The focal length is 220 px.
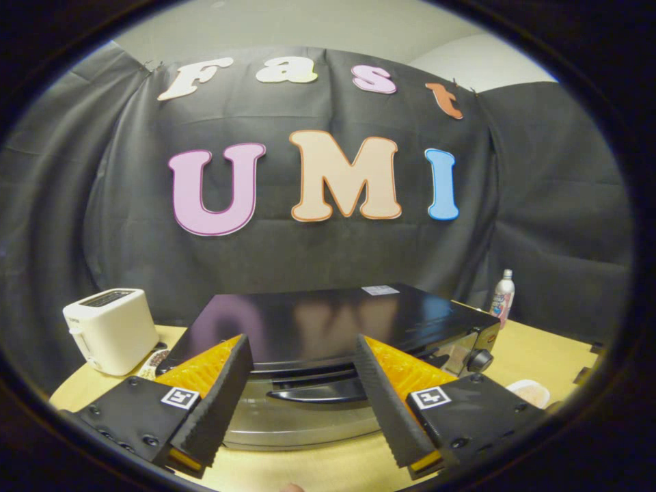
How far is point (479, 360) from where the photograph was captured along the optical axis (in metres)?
0.172

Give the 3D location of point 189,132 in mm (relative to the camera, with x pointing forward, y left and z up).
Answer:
(518, 426, 424)

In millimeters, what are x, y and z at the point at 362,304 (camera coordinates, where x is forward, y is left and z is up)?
(274, -45, -85)

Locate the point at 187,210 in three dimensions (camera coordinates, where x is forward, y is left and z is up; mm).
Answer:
(535, 393, 122)

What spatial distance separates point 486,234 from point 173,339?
1.261 metres

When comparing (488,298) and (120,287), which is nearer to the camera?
(120,287)

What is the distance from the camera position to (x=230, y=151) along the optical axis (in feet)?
1.806

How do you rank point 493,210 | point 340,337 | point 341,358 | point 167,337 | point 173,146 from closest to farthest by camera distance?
point 341,358 < point 340,337 < point 167,337 < point 173,146 < point 493,210

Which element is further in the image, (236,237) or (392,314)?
(236,237)

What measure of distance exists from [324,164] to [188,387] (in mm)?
646

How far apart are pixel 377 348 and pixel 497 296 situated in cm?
59.7

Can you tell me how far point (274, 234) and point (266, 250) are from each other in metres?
0.056

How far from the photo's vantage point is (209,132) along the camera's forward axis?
0.534 m

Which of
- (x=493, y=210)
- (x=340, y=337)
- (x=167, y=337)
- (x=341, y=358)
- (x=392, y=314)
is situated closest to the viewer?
(x=341, y=358)

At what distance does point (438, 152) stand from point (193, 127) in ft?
2.855

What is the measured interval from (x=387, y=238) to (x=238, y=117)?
647 mm

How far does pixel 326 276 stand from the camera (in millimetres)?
634

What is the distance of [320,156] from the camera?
60.5 centimetres

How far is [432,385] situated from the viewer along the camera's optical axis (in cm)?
7.4

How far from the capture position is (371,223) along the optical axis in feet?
2.158

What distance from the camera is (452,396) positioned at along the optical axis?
0.057 m

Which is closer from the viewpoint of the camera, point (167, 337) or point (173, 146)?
point (167, 337)

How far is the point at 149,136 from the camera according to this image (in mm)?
481
